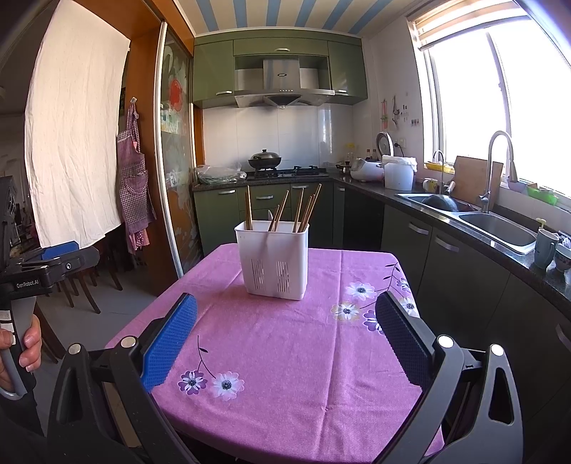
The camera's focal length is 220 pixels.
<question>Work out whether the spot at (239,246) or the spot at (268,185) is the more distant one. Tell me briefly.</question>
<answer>The spot at (268,185), I'd say.</answer>
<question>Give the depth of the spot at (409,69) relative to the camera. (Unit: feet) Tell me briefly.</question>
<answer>It's about 3.8 feet away.</answer>
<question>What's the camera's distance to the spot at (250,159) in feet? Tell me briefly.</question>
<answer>6.5 feet.</answer>
